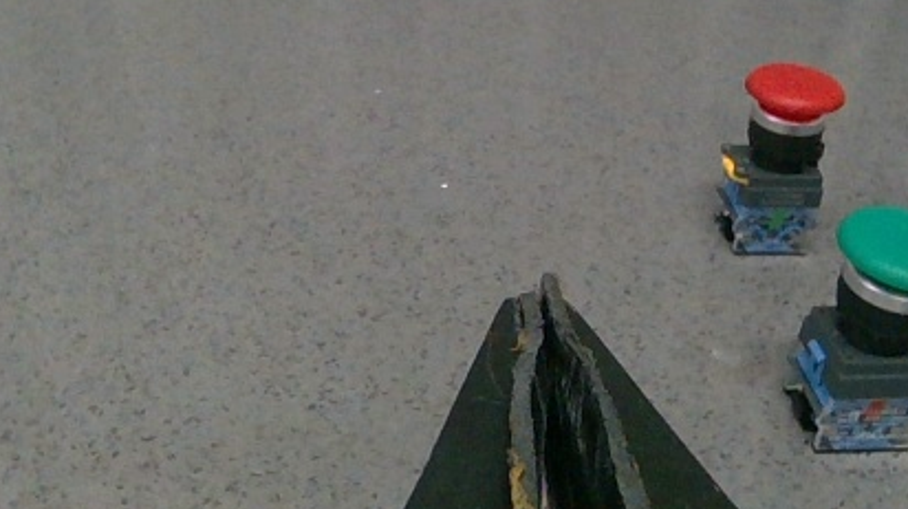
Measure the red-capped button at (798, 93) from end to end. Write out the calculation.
True size ≈ 3.6 cm
Endpoints: (750, 93), (842, 93)
Apparent size = 842 - 750 = 92 px
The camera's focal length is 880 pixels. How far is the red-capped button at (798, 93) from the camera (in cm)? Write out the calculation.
Distance = focal length * true size / apparent size = 880 * 3.6 / 92 = 34.4 cm
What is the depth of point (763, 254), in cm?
37.5
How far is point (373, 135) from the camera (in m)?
0.461
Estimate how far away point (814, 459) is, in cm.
28.0
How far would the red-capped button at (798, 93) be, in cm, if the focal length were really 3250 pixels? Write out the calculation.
Distance = focal length * true size / apparent size = 3250 * 3.6 / 92 = 127.2 cm
